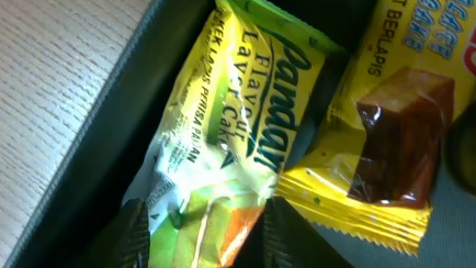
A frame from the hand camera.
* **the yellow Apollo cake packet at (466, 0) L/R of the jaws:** Right
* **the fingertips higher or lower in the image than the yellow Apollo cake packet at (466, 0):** Lower
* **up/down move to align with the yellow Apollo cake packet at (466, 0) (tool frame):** Up 0.054 meters
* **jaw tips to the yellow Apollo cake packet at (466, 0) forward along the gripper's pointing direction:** 0.029 meters
